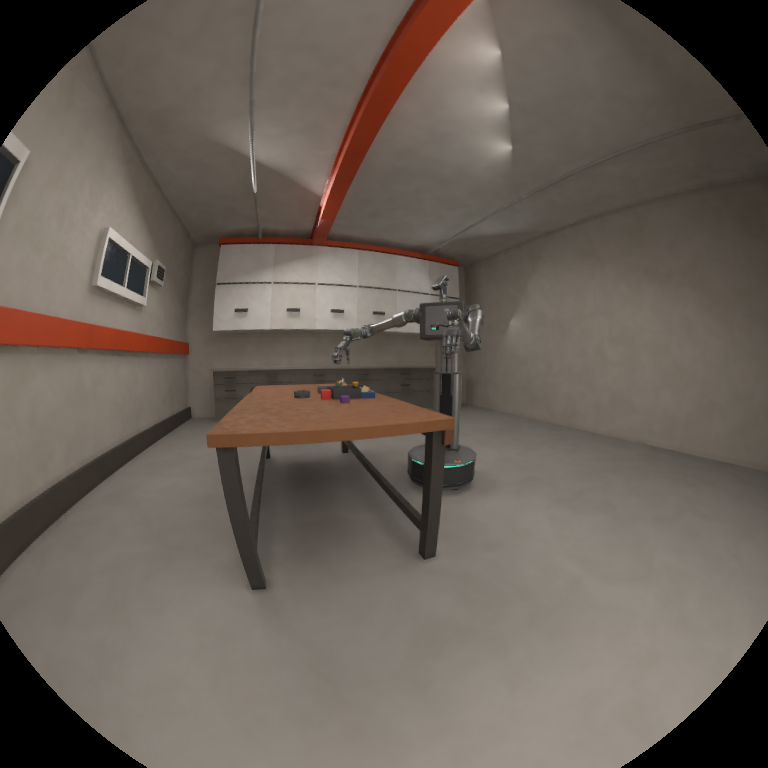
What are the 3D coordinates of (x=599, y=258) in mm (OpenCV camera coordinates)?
(3316, -1931, 2936)

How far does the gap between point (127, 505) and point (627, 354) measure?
5.737 metres

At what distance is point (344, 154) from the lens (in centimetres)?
209.2

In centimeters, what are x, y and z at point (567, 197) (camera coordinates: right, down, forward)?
(260.4, -264.6, 258.4)

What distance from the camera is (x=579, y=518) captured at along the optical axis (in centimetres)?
135.5

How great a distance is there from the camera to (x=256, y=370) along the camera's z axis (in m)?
4.346

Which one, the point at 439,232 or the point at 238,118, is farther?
the point at 439,232

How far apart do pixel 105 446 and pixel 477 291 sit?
7076 mm

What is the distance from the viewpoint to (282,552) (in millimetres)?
1220

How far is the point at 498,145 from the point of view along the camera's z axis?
195.9 centimetres

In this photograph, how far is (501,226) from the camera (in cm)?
389.8

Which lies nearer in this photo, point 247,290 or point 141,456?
point 141,456

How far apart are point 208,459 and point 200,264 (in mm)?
3953

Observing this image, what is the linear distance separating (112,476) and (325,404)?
2410 millimetres

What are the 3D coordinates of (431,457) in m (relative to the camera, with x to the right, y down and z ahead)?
(0.211, 0.326, 1.165)

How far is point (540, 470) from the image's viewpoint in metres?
2.251

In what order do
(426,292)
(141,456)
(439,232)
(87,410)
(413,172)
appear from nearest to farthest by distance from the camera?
(87,410), (141,456), (413,172), (439,232), (426,292)

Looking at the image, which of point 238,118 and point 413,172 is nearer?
point 238,118

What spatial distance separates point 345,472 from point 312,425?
5.130 feet

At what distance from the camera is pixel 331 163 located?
246.4 centimetres

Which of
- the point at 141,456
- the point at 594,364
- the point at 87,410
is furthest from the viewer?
the point at 594,364

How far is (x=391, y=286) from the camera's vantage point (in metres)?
5.091

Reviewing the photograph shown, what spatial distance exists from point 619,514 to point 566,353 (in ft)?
10.559
